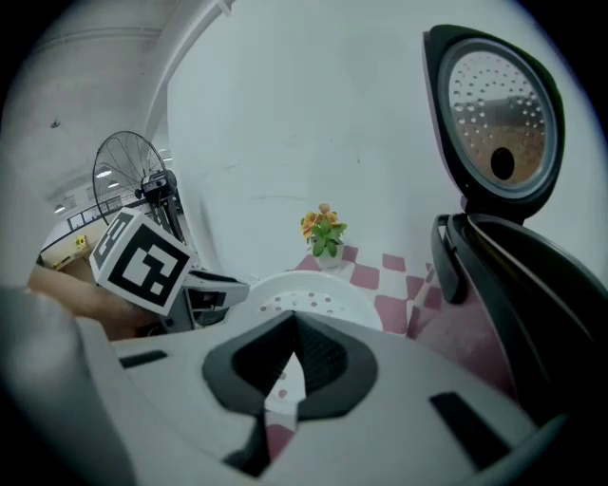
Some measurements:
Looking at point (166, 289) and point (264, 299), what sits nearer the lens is point (166, 289).
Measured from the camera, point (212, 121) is 53.2 cm away.
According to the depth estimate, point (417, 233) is 32.3 cm from the camera.
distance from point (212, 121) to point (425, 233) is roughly 99.4 cm
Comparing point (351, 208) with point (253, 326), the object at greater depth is point (351, 208).
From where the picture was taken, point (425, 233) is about 31.1 cm away.
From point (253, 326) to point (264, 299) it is 19.4 cm.
